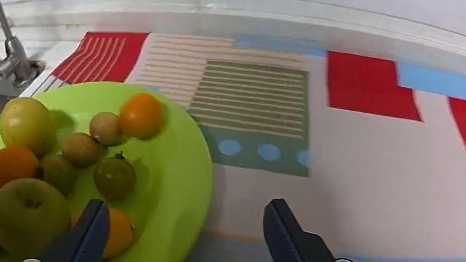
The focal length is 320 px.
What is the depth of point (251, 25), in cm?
34.0
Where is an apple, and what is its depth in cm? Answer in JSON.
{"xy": [29, 214], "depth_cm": 15.2}
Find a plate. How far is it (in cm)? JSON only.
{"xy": [166, 207], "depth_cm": 19.6}
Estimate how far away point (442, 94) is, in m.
0.27
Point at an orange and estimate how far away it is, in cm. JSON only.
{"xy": [140, 115], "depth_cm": 23.8}
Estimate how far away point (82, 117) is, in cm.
27.4
